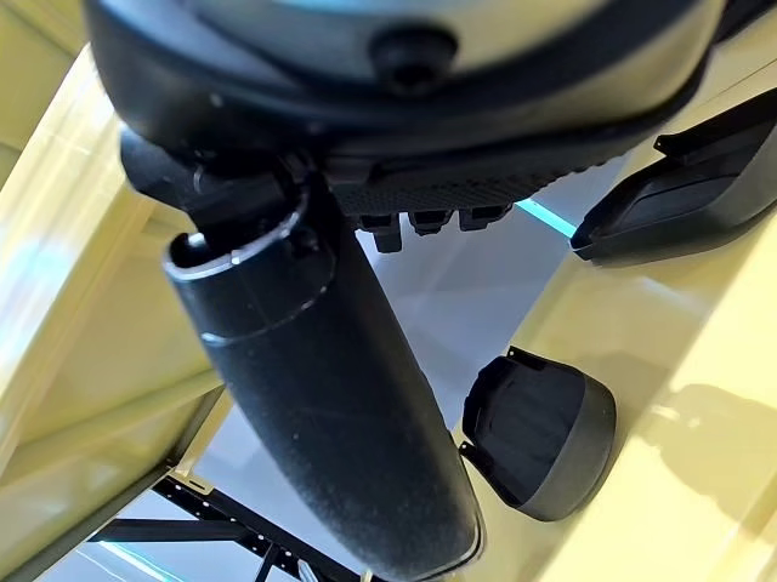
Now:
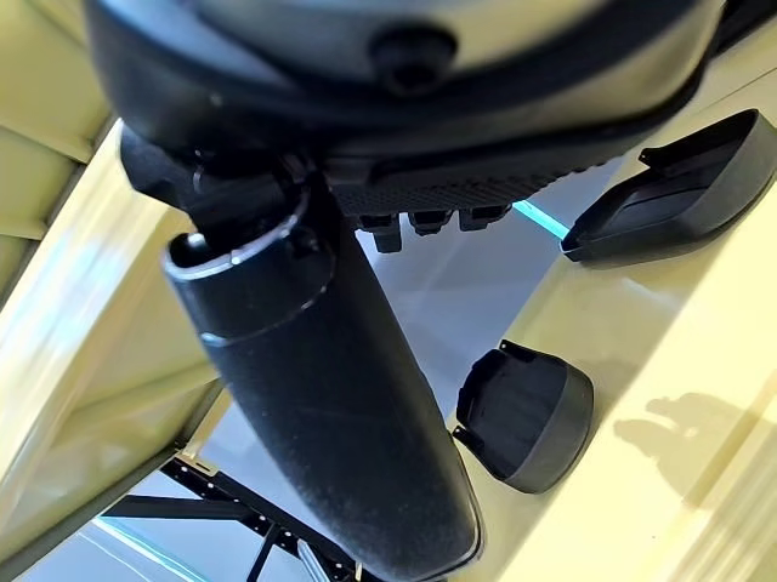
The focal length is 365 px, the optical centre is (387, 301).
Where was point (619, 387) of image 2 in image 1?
[645, 402]
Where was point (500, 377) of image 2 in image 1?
[509, 386]
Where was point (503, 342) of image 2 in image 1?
[510, 349]
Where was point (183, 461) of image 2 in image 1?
[176, 479]
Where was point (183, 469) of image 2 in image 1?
[177, 488]
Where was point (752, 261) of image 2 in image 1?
out of view
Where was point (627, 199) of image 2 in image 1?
[641, 191]
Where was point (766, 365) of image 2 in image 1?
out of view
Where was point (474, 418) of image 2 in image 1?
[481, 431]
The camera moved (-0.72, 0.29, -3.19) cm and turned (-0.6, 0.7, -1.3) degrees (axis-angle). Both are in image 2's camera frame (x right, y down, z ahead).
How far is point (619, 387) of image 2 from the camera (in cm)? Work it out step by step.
In image 1: (645, 402)
Lens distortion: small
Corrected for the turn = (645, 402) rotated by (0.6, -0.7, 1.3) degrees = (635, 403)
Shift in x = 635 - 619 = 16 px
Pixels from centre = 635 - 387 = 248 px
Depth = (focal length * move right - pixels from centre * move ahead) / shift = (365 * (-0.72) - 248 * (-3.19)) / 16 = (-262.8 - (-791.12)) / 16 = 528.32 / 16 = 33.0 cm
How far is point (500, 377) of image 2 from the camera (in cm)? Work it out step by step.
In image 1: (509, 386)
Lens distortion: small
Corrected for the turn = (509, 386) rotated by (0.6, -0.7, 1.3) degrees = (502, 384)
Shift in y = 384 - 377 = 7 px, too small to triangulate
Depth by eye ~ 50.1 cm
